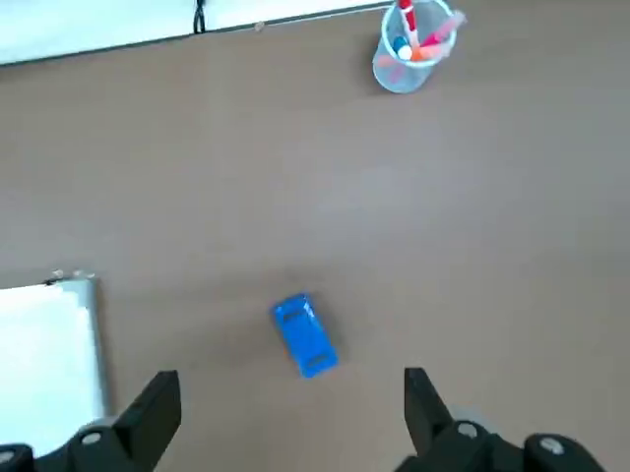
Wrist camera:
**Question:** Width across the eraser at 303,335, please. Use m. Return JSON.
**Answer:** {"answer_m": 0.058}

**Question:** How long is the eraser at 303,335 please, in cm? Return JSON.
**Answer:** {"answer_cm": 11.1}

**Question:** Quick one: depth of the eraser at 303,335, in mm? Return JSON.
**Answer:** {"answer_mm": 526}

